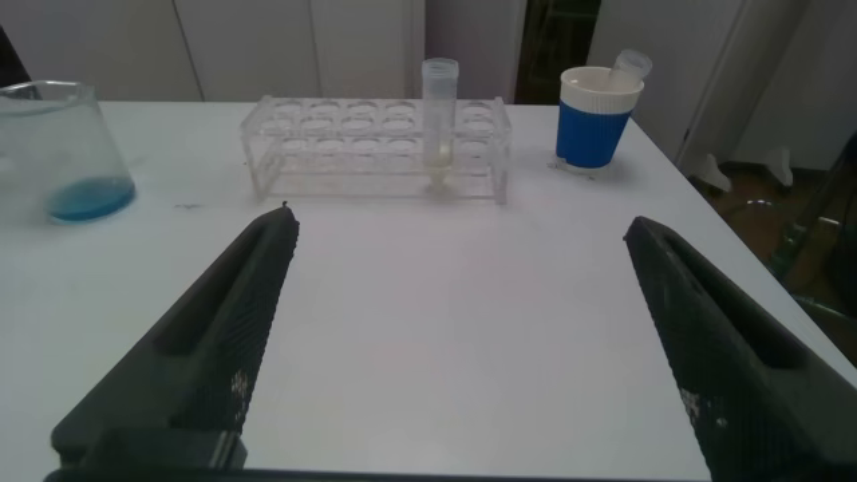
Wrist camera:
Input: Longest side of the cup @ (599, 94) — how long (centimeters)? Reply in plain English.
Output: The maximum extent of the cup @ (599, 94) is roughly 10.5 cm.
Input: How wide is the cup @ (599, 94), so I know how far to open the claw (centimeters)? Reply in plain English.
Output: The real-world width of the cup @ (599, 94) is close to 6.2 cm.
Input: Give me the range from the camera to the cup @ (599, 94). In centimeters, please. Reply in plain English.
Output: In this image, the depth of the cup @ (599, 94) is roughly 39.6 cm.
